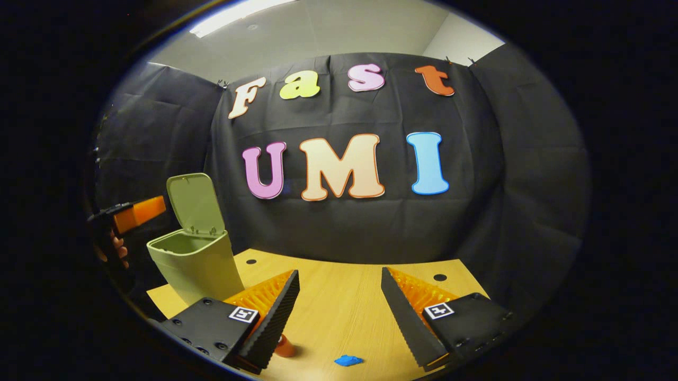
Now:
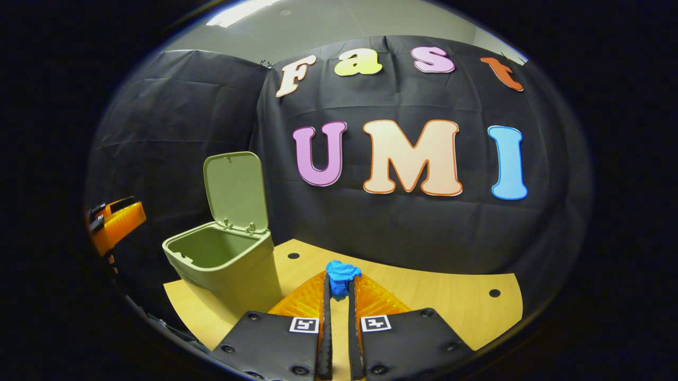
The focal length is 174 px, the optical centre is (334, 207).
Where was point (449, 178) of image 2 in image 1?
[372, 182]
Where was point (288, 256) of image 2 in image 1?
[246, 262]
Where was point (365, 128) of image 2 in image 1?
[301, 146]
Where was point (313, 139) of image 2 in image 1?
[259, 158]
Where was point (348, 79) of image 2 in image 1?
[290, 101]
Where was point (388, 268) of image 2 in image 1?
[333, 264]
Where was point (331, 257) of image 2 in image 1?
[283, 260]
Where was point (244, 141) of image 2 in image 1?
[200, 160]
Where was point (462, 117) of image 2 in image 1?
[384, 129]
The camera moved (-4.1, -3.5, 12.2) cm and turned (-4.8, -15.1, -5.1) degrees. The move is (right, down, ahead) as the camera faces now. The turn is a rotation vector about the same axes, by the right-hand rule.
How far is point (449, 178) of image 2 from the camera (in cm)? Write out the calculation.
Match in image 1: (372, 182)
Lens distortion: too large to triangulate
Estimated depth ≈ 47.1 cm
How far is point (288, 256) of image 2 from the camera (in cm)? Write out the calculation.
Match in image 1: (246, 262)
Lens distortion: too large to triangulate
Estimated depth ≈ 73.5 cm
